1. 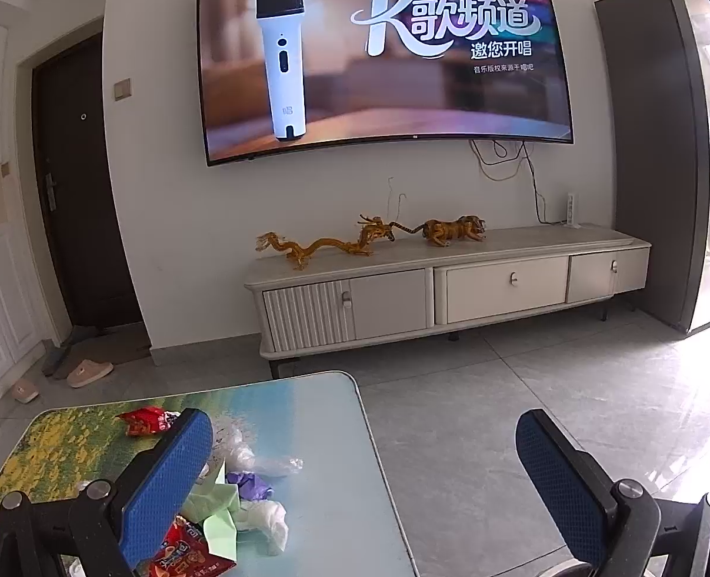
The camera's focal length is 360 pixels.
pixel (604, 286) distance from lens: 4 feet
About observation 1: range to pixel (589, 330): 5 feet
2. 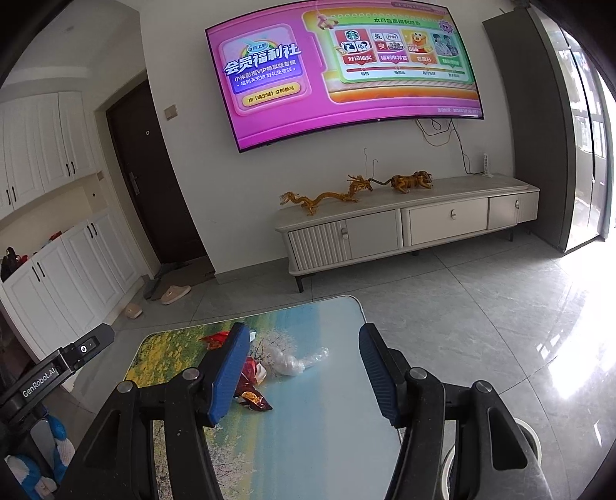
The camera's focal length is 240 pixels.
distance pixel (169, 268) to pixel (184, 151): 5 feet
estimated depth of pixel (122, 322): 5 feet
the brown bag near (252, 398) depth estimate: 1 foot
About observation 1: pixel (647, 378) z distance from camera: 3 feet
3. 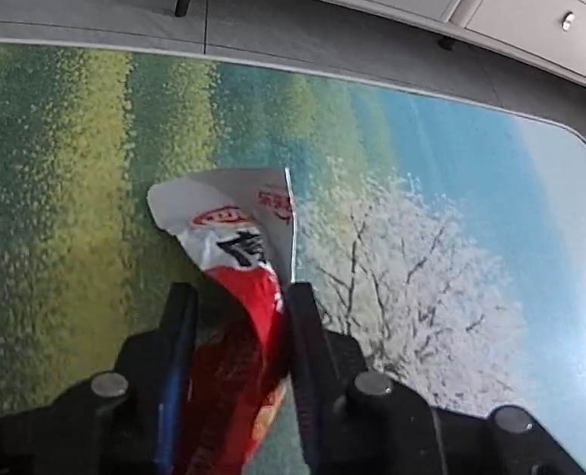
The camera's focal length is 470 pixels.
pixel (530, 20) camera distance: 3 feet
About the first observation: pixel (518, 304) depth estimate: 4 feet
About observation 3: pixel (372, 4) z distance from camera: 3 feet
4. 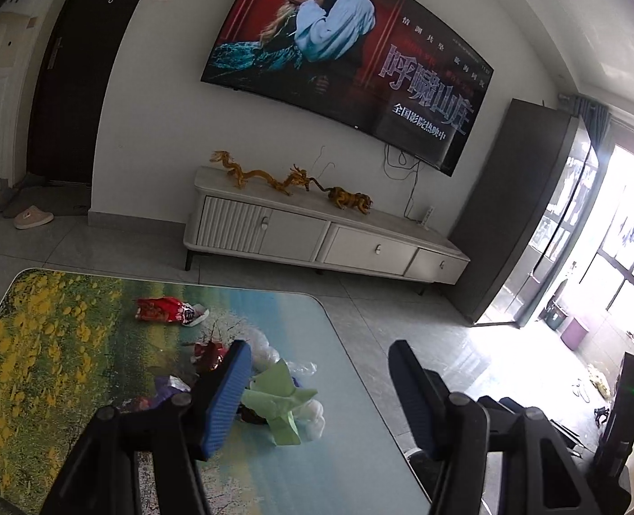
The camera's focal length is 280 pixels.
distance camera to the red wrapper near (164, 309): 1 foot
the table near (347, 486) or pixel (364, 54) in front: the table near (347, 486)
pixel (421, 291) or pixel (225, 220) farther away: pixel (421, 291)
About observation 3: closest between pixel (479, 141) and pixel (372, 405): pixel (372, 405)
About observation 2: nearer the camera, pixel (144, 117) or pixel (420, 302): pixel (420, 302)
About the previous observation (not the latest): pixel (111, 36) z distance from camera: 3 feet
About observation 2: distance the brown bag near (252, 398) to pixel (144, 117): 8 feet
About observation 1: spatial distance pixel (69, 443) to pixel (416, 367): 4 feet
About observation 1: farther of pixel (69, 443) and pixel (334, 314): pixel (334, 314)
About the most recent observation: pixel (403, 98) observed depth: 4 feet
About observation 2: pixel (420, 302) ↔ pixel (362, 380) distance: 3 feet
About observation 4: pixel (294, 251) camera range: 4 feet
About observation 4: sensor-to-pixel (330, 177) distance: 5 feet
